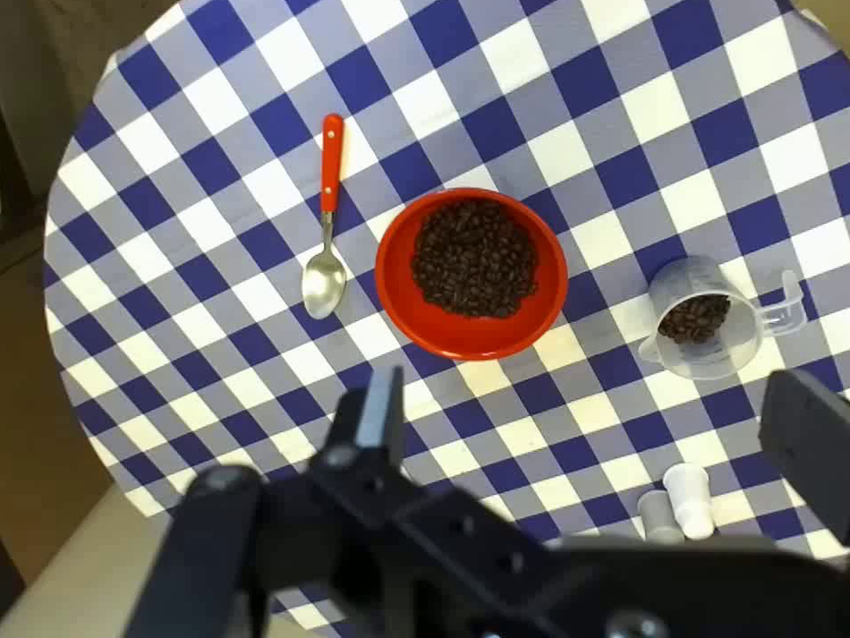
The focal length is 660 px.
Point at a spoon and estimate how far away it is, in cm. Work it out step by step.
Position in the image: (323, 278)
Edges: (323, 120), (323, 318)
Span in pixels = 318 - 120 = 198 px
Physical span: about 18.7 cm
Depth = focal length * physical span / span in pixels = 660 * 18.7 / 198 = 62.3 cm
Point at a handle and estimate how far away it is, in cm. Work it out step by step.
Position in the image: (335, 126)
Edges: (330, 212), (333, 114)
Span in pixels = sqrt((333 - 330)^2 + (212 - 114)^2) = 98 px
Physical span: about 8.8 cm
Depth = focal length * physical span / span in pixels = 660 * 8.8 / 98 = 59.3 cm
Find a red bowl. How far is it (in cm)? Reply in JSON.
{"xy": [458, 336], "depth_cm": 61.4}
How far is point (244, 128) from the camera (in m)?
0.585
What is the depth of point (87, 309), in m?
0.711
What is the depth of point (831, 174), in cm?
53.6
